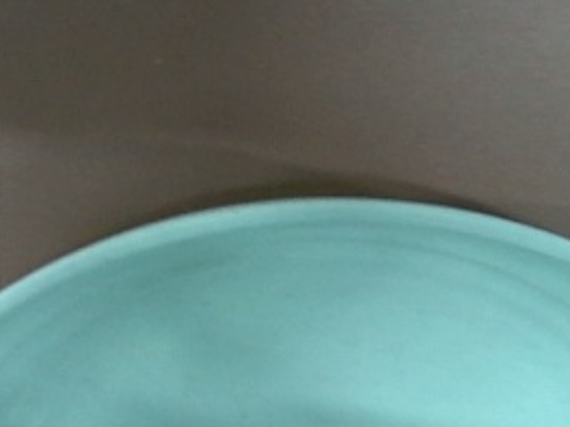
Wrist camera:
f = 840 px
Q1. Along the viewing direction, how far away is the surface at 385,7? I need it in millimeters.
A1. Maybe 147 mm.

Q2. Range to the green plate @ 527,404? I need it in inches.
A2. Roughly 6.7 in.

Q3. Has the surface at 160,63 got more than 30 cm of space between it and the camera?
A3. no

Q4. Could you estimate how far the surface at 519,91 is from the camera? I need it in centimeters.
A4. 15.4 cm from the camera.

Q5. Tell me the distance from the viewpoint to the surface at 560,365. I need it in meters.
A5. It's 0.165 m away.

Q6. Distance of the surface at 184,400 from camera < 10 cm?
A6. no

